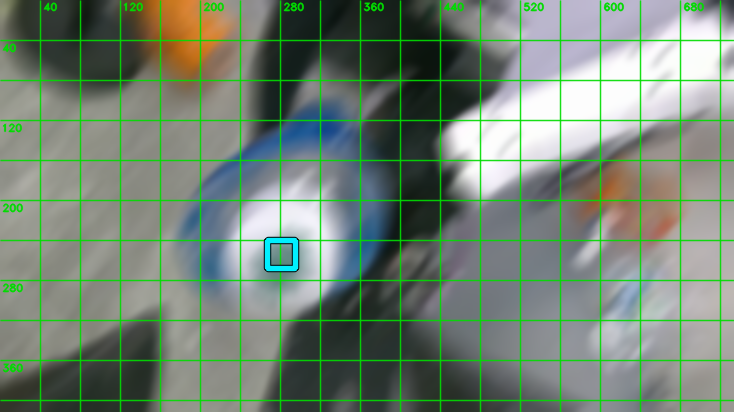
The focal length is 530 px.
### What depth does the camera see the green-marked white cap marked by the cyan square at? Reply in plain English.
The green-marked white cap marked by the cyan square sits 132 millimetres from the camera.

